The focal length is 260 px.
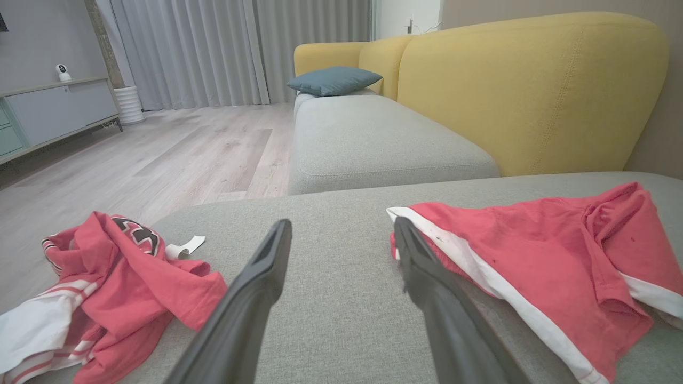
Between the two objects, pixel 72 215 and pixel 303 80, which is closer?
pixel 72 215

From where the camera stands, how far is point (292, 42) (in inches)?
129.04

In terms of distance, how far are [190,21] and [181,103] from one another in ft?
3.279

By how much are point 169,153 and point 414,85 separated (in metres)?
1.697

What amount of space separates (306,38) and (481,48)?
3.081 meters

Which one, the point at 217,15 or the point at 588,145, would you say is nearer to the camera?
the point at 588,145

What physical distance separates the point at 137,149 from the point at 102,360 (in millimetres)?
2311

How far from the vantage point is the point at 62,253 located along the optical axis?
229 millimetres

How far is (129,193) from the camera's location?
1.316 meters

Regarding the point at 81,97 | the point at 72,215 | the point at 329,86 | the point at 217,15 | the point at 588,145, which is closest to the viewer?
the point at 588,145

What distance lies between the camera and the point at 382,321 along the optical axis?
237mm

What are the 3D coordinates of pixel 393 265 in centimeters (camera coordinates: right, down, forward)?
(5.8, 7.0, 29.2)

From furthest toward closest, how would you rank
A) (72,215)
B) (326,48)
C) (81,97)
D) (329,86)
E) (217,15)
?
1. (217,15)
2. (326,48)
3. (81,97)
4. (329,86)
5. (72,215)

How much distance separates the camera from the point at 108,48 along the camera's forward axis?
2.488 metres

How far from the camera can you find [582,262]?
248 millimetres

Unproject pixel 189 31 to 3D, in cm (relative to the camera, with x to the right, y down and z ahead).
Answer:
(-183.3, -208.5, 305.7)

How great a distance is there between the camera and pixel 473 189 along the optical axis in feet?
1.503

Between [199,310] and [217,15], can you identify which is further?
[217,15]

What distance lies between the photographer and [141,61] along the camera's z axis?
10.283ft

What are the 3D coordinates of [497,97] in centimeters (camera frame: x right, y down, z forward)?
(44.8, -30.5, 73.7)

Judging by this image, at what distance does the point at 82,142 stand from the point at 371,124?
8.903ft

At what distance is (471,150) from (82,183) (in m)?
2.003

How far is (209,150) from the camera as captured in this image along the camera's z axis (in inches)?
73.99
